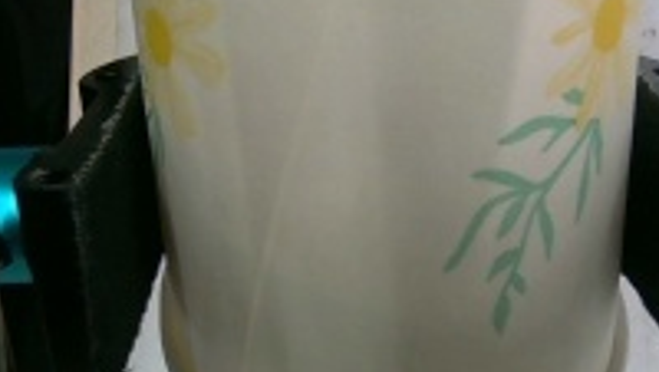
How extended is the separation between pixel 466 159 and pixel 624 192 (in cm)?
2.9

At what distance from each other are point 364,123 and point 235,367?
3.7cm

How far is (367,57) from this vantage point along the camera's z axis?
6.9cm

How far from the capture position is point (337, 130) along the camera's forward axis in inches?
2.86

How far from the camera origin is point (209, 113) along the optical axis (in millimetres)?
77

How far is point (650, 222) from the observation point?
0.300 feet

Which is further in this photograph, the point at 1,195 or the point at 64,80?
the point at 64,80

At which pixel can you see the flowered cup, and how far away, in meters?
[383,126], 0.072 meters

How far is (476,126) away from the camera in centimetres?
7.2

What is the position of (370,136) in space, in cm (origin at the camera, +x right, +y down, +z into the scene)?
(0.4, -0.5, 7.2)

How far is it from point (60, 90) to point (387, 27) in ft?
0.863

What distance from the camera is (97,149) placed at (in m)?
0.079

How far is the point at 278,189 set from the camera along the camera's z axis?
0.077 metres

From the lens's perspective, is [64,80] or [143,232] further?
[64,80]

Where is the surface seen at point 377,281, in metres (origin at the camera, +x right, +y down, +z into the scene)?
(0.005, 0.010, 0.079)

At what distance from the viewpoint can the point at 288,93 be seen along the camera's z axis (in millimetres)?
72

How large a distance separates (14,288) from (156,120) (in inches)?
0.95
